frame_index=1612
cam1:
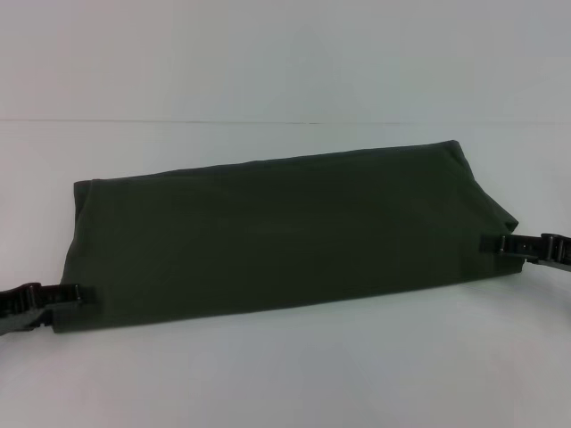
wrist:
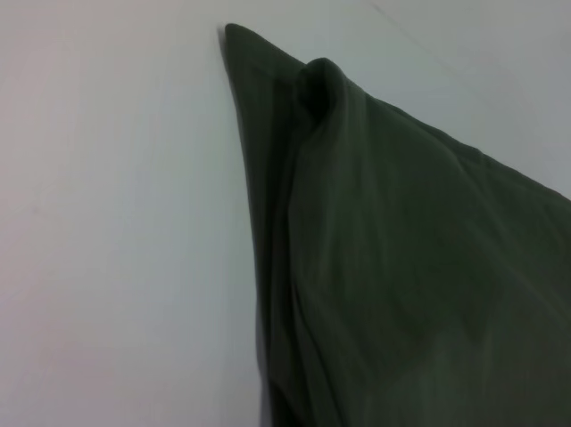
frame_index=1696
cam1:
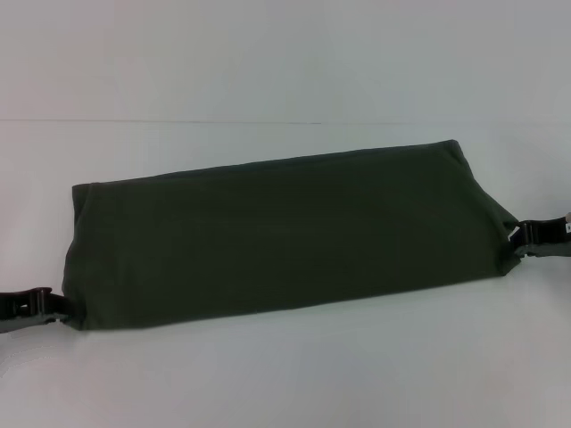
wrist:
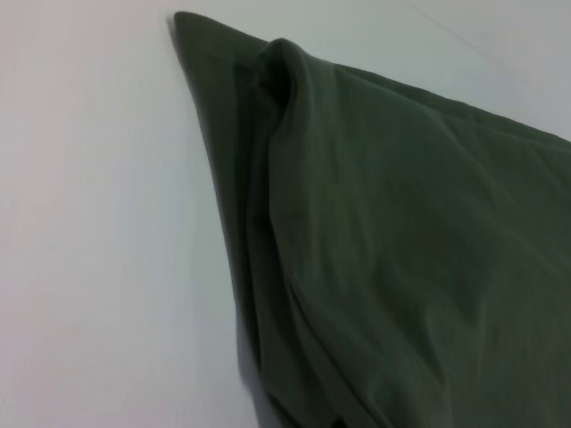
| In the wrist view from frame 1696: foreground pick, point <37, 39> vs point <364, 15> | Point <37, 39>. |
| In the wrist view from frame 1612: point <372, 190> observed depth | 306 mm. |
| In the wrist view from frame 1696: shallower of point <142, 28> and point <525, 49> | Point <142, 28>. |
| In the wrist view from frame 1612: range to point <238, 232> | 224 mm. |
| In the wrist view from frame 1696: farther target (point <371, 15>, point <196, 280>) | Point <371, 15>. |
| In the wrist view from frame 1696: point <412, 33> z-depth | 407 mm. |
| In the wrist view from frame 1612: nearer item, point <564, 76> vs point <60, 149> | Point <60, 149>. |
